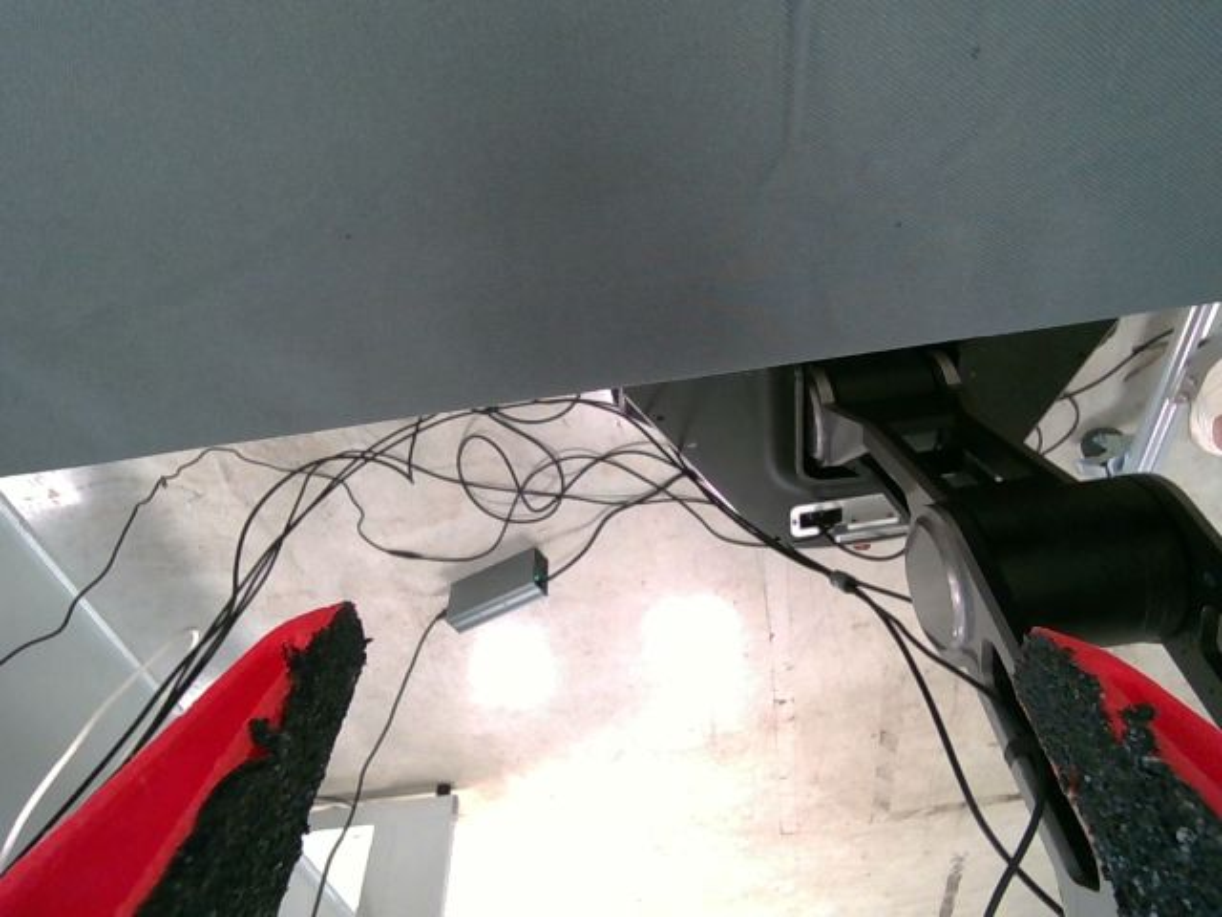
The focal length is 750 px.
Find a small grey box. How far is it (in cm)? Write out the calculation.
Position in the image: (497, 593)
Edge pixels: (444, 614), (548, 566)
Size in the image = sqrt((548 - 444)^2 + (614 - 566)^2) = 115 px
True size: about 22.1 cm
Depth = focal length * true size / size in the image = 750 * 22.1 / 115 = 144.1 cm
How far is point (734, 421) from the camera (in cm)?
91.5
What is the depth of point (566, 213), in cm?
20.5
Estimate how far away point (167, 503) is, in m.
1.329
